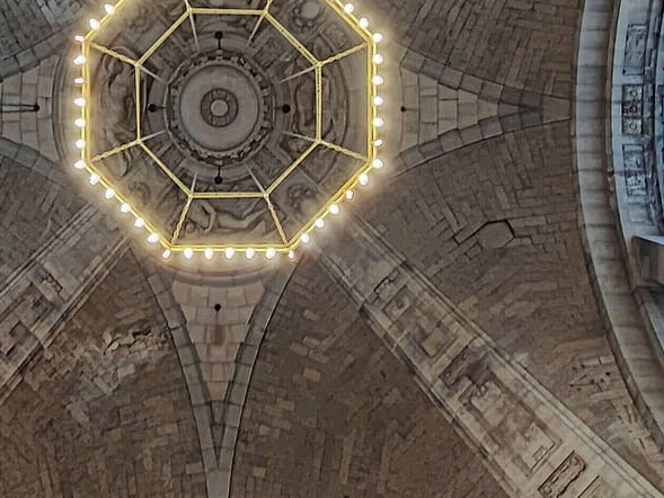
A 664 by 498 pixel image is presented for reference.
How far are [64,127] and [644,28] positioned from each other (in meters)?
9.86

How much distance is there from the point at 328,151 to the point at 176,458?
5.73 m

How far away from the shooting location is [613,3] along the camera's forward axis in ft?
57.0

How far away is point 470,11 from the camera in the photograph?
1742 centimetres

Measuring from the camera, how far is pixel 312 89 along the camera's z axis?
17418 millimetres

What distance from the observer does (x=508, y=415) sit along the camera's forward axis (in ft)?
55.8

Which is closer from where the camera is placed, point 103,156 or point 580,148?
point 103,156

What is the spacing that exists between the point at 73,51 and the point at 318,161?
4533 millimetres

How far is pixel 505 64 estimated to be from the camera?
17765 millimetres

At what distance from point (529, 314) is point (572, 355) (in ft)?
2.94

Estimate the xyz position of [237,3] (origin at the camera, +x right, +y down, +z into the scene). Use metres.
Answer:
(-1.62, -4.16, 17.17)

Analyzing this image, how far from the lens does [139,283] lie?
17.6 metres

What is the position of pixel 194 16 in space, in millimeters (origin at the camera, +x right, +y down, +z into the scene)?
(-2260, -3806, 16526)

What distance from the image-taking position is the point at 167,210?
17.5 m

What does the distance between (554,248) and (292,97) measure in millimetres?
5057

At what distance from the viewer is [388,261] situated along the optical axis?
17.7 metres

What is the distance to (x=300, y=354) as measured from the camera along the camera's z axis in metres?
17.9

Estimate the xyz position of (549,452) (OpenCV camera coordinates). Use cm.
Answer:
(320, 298, 1658)

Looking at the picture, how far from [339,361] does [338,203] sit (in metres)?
3.00
